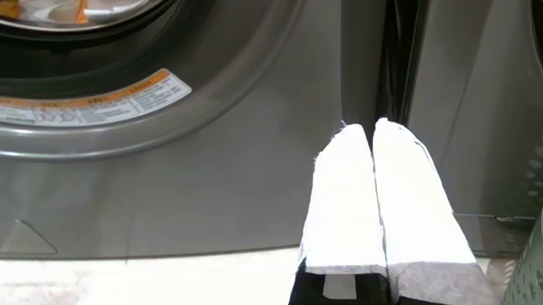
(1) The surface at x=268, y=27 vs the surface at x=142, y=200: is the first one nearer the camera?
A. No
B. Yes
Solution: B. Yes
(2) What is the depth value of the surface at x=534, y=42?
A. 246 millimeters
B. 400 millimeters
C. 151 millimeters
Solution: B. 400 millimeters
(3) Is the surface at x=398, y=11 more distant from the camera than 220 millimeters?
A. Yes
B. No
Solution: A. Yes
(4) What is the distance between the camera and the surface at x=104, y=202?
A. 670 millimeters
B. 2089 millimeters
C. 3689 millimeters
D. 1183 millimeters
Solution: A. 670 millimeters
